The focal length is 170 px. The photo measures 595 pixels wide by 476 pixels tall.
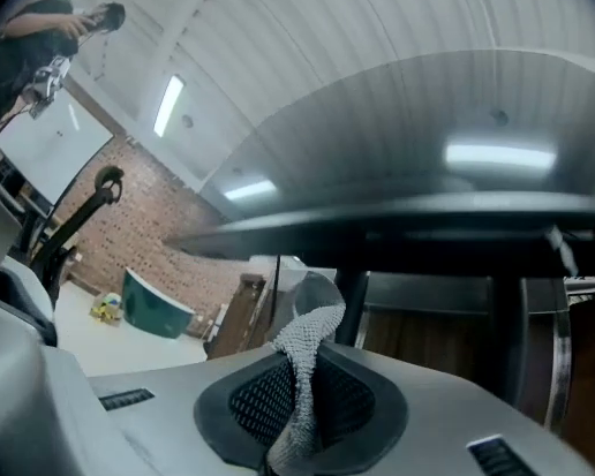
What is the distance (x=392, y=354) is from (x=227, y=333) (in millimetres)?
665

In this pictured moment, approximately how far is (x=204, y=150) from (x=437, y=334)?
157.88 inches

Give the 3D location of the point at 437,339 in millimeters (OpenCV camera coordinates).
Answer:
(239, 171, 215)

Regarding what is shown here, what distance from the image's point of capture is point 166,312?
230.3cm

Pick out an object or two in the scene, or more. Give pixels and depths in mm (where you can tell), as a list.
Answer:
- cloth (299, 391)
- column (351, 293): 224 mm

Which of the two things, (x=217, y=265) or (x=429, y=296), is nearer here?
(x=429, y=296)

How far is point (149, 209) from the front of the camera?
9.074 ft

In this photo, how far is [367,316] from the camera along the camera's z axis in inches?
12.97

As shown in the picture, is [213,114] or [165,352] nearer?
[165,352]

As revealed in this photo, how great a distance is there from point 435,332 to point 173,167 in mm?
4442

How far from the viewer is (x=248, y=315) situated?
2.123 ft

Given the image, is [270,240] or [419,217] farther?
[270,240]

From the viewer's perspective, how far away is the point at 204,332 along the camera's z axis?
3393 millimetres

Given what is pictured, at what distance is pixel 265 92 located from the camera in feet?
6.292

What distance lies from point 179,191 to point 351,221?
4.152m

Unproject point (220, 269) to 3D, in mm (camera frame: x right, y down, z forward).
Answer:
(-1816, 716, 3902)

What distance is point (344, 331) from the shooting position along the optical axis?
0.655 ft

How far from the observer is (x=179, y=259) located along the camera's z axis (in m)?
3.182
